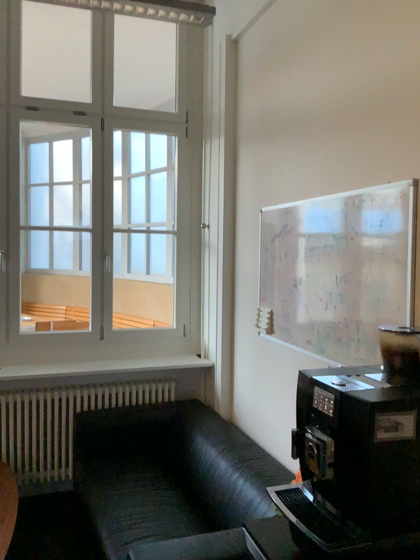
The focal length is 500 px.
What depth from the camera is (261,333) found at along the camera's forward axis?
280 centimetres

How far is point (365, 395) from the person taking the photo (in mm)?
1173

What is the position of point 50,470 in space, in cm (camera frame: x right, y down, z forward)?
(-106, 127, 338)

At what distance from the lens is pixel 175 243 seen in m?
3.84

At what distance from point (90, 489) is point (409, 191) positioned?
2137 millimetres

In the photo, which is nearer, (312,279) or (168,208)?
(312,279)

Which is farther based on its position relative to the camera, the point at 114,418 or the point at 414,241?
the point at 114,418

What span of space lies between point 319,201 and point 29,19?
10.2ft

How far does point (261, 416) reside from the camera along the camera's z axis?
278 centimetres

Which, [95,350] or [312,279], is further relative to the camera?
[95,350]

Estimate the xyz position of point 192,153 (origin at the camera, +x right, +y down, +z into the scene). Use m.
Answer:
(-0.13, -0.95, 3.74)

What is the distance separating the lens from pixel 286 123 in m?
2.45

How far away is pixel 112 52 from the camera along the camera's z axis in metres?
3.53

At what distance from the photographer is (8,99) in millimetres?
3253

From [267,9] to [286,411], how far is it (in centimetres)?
206

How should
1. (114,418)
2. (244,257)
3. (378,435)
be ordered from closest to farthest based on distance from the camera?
(378,435) < (244,257) < (114,418)

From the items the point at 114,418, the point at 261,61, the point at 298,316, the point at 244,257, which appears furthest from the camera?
the point at 114,418

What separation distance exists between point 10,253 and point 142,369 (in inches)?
46.6

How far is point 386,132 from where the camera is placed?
1.73 m

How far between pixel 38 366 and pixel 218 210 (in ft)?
5.06

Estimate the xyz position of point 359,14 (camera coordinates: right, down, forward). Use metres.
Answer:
(0.56, -0.99, 1.84)

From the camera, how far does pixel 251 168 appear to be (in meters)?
2.90

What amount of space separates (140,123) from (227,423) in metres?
2.18
